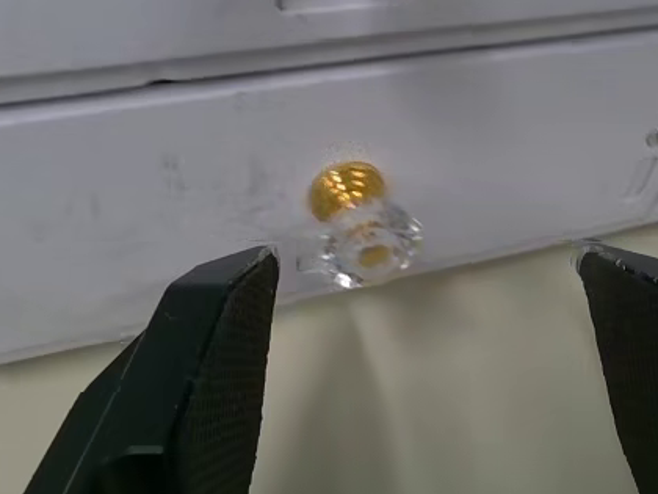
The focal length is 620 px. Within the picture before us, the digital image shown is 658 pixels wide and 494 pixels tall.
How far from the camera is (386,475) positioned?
0.371 ft

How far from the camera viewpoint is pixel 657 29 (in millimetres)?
106

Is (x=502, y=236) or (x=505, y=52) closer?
(x=505, y=52)

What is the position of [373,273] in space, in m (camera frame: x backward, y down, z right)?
(-0.116, 0.005, 0.008)

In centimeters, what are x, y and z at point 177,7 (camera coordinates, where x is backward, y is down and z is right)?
(-8.4, -3.3, -2.1)

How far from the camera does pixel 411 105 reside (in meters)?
0.11

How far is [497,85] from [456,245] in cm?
3.9

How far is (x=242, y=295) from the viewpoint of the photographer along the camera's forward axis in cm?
7.9

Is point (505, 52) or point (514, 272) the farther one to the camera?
point (514, 272)

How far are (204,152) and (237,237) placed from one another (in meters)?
0.02

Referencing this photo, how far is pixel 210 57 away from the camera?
0.295 feet

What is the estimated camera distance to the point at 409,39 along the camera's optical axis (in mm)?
97

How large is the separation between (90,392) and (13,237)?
5.2cm

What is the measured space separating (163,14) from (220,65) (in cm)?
1.1

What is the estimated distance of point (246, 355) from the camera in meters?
0.08

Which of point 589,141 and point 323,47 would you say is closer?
point 323,47

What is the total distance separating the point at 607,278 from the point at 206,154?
0.215ft

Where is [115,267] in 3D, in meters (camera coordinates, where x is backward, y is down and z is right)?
(-0.116, 0.004, -0.039)

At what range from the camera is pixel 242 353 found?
7.9 cm

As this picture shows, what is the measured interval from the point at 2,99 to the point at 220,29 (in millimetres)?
32

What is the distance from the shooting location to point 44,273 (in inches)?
4.43
